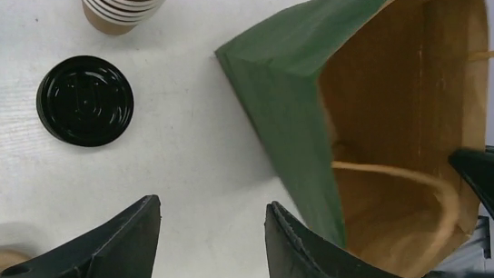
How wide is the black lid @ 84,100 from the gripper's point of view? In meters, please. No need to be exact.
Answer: roughly 0.09 meters
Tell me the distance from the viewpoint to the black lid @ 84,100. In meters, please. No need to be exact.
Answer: It's about 0.36 meters away.
